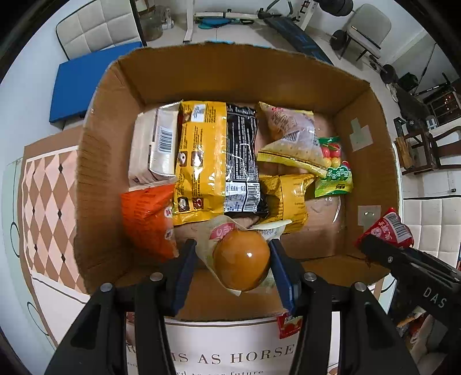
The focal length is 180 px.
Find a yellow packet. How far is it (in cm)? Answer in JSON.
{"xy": [284, 191], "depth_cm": 18.9}
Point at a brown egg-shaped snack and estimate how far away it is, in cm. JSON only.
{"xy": [242, 254], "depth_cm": 9.2}
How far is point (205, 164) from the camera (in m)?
0.186
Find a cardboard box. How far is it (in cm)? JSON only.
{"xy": [234, 73], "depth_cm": 17.3}
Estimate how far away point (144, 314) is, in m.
0.047
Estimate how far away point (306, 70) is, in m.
0.157
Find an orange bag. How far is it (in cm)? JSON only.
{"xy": [146, 208], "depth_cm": 15.4}
